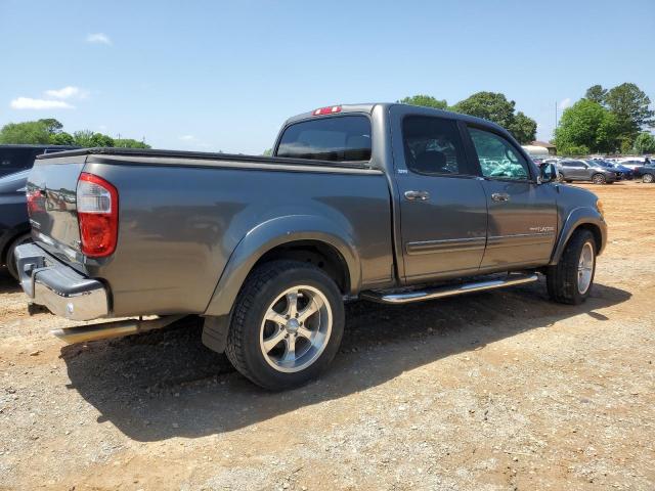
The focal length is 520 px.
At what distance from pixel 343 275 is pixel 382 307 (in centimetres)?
163

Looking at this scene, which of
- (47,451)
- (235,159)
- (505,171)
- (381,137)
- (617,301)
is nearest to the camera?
(47,451)

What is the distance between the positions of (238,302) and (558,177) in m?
3.72

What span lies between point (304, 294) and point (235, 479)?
1.31m

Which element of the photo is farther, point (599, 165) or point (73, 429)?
point (599, 165)

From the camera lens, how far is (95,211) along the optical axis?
8.61 feet

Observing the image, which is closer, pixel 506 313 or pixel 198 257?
pixel 198 257

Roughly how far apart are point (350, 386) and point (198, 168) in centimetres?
173

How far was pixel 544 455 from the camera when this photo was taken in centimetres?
270

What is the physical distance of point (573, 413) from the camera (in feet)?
10.3

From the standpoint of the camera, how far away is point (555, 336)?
15.0ft

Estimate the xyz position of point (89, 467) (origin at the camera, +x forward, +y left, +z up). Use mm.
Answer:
(2521, 1161, -1086)

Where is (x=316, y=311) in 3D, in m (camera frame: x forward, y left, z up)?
(3.51, 0.07, -0.45)

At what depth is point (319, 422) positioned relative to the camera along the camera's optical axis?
117 inches

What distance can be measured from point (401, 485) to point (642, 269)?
6.91 metres

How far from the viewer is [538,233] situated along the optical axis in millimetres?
5074

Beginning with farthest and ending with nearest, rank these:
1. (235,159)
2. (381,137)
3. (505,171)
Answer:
(505,171)
(381,137)
(235,159)

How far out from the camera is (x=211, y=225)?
2896 millimetres

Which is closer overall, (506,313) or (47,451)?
(47,451)

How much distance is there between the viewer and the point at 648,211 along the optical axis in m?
16.7

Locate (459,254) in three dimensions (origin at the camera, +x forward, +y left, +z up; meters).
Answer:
(4.32, -1.10, -0.07)

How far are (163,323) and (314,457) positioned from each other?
3.91 feet

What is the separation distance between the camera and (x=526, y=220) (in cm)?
491
